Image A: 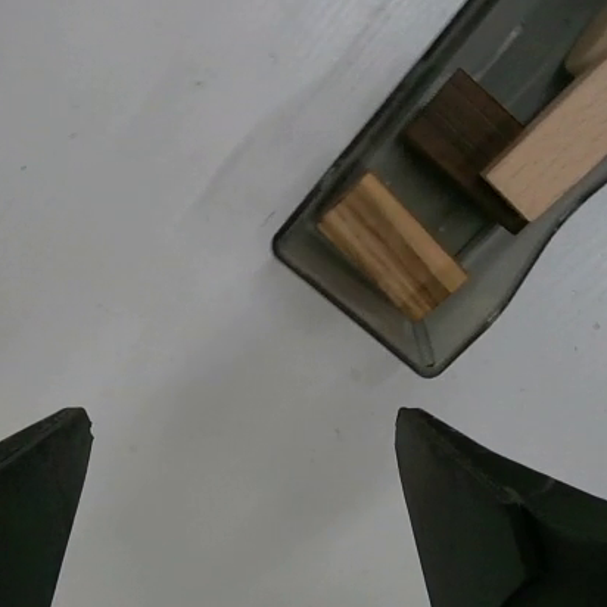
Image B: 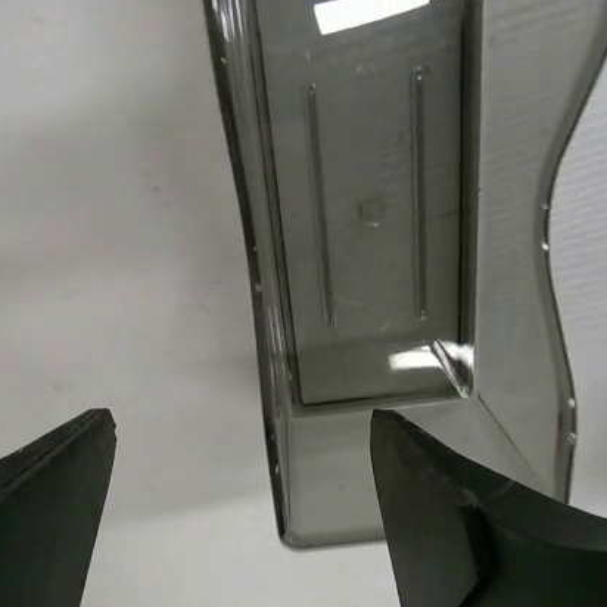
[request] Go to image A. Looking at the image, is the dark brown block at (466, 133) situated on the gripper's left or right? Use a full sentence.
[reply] Measured against the claw, the dark brown block at (466, 133) lies right.
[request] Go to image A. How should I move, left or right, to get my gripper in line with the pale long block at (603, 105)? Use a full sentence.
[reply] To reach the pale long block at (603, 105), the hand has to go right.
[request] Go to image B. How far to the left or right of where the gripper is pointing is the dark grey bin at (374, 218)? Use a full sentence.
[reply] Relative to the jaws, the side-to-side position of the dark grey bin at (374, 218) is 44 millimetres to the right.
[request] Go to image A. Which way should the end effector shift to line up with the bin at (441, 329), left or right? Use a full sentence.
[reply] The lateral correction needed for the bin at (441, 329) is to the right.
